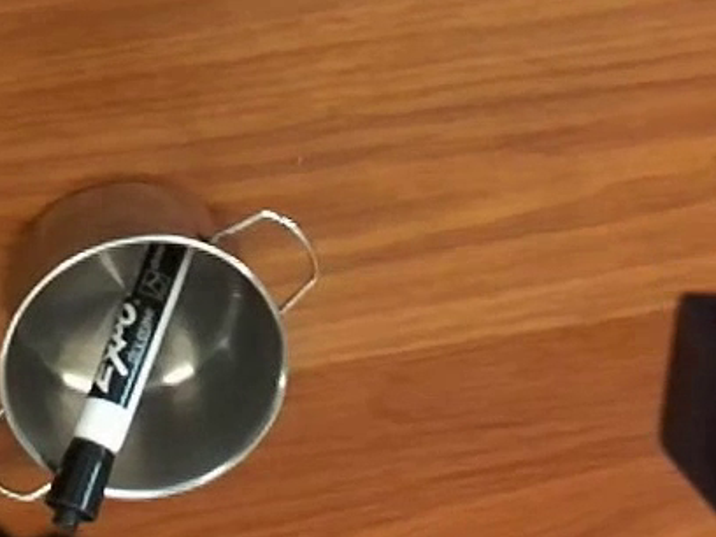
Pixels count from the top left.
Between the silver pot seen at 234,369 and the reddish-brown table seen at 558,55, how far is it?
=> 16.3 cm.
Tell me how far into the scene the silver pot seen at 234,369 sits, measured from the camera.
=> 47.7 cm.
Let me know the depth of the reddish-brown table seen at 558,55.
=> 48.2 cm.
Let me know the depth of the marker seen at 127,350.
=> 45.6 cm.
